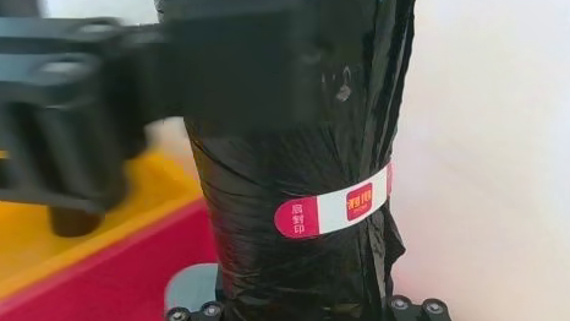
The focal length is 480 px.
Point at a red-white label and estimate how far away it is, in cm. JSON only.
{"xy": [336, 207], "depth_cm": 10.6}
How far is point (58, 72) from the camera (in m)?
0.073
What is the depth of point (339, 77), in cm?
9.0
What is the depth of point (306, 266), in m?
0.115
